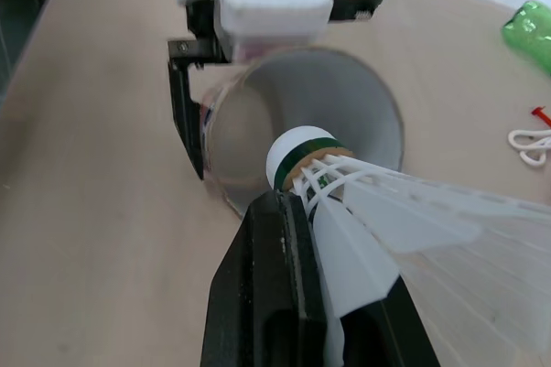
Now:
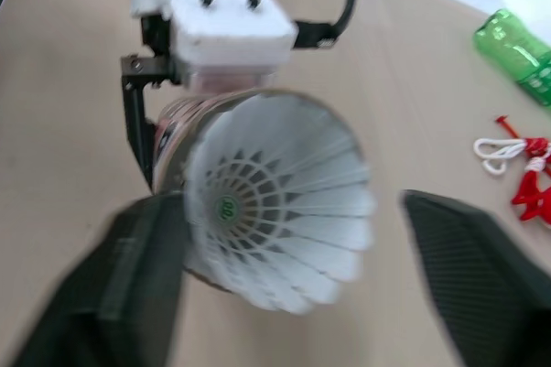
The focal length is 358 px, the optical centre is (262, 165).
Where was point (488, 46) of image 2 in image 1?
[518, 39]
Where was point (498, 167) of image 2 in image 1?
[537, 159]
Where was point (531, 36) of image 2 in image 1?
out of view
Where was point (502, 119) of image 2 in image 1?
[539, 110]
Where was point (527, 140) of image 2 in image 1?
out of view
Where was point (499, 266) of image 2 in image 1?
on the gripper
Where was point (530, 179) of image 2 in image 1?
out of view
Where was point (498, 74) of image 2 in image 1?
[530, 67]
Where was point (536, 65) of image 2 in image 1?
out of view
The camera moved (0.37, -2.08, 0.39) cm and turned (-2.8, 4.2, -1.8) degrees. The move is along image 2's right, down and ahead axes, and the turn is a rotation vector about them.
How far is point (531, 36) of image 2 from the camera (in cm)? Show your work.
In image 1: out of view, so can't triangulate
Depth by eye ≈ 54.1 cm
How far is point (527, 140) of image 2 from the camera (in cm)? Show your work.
In image 1: out of view, so can't triangulate
Depth by eye ≈ 44.8 cm
